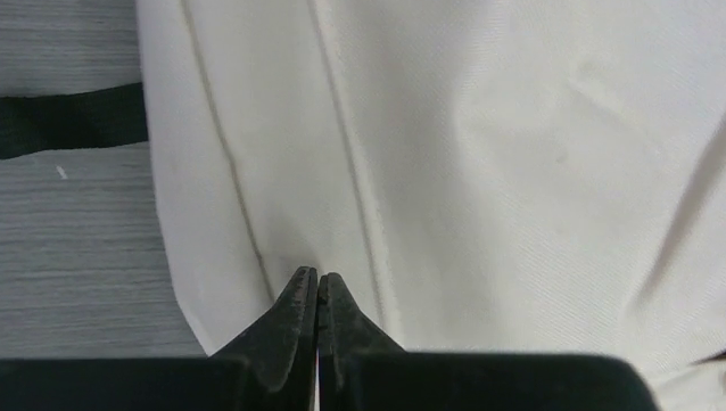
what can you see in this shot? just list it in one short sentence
there's a piece of off-white fabric, a black strap, a grey streaky surface and the black gripper tips.
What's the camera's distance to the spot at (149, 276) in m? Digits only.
0.231
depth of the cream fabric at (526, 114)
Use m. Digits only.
0.205
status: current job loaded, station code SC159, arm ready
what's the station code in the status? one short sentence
the station code is SC159.
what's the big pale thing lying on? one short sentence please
it's lying on a grey surface with a streaky, wood-like look.
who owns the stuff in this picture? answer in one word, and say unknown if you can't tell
unknown
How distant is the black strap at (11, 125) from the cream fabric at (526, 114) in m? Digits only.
0.218
